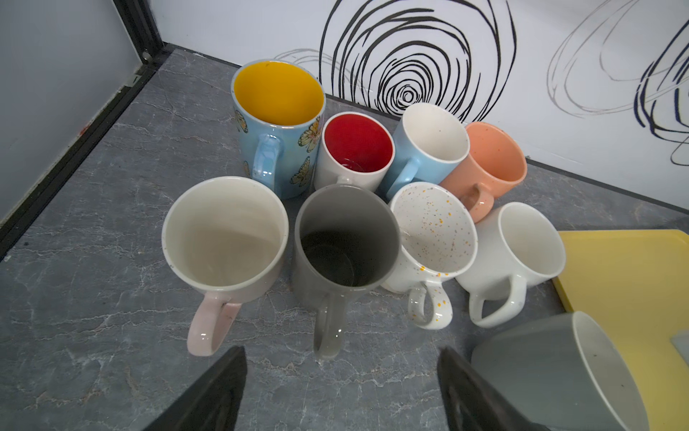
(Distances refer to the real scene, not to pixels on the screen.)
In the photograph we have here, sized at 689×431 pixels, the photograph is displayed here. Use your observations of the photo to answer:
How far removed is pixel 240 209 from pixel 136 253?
0.127 meters

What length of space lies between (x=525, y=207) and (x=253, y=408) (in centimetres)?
33.7

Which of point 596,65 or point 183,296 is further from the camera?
point 596,65

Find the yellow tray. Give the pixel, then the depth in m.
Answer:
(626, 298), 0.366 m

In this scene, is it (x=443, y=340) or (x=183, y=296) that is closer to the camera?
(x=183, y=296)

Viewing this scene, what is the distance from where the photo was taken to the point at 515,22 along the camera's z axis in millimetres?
336

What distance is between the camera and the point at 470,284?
0.950 feet

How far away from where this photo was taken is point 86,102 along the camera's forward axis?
328 mm

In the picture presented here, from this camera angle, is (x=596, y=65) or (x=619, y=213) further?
(x=619, y=213)

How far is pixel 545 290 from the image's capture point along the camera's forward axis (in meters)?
0.341

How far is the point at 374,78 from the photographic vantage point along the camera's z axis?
41.8 cm

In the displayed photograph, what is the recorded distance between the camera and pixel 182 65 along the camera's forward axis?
14.22 inches

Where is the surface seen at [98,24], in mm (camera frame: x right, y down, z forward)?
(-327, -245, 323)

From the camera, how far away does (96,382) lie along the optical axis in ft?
0.637

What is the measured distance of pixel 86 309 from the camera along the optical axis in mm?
213

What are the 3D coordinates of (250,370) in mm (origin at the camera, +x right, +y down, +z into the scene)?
(-85, 130, 221)

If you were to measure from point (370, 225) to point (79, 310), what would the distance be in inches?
10.44

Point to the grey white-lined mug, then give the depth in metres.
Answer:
[540, 372], 0.191 metres

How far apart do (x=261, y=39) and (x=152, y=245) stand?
335 millimetres
